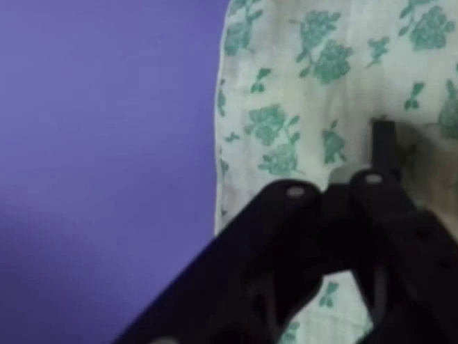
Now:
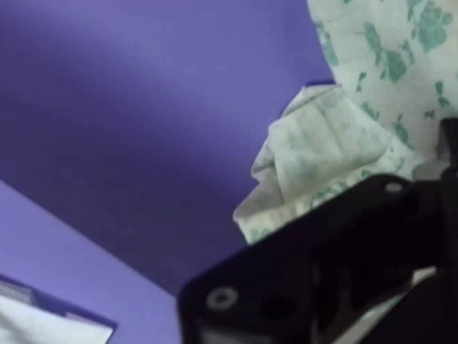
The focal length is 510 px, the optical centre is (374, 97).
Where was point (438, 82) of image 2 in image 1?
moved
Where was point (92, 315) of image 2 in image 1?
out of view
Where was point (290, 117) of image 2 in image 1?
hidden
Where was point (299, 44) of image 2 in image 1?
hidden
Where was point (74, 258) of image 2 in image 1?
out of view
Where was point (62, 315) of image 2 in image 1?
out of view
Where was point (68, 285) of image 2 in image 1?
out of view
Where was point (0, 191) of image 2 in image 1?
out of view
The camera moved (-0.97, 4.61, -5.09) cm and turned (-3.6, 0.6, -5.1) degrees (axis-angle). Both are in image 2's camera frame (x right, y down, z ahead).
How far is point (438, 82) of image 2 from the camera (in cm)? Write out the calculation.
In image 1: it moved, so can't triangulate
Estimated depth ≈ 17.4 cm
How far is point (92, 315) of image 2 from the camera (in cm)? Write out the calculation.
In image 1: out of view, so can't triangulate
Estimated depth ≈ 29.1 cm
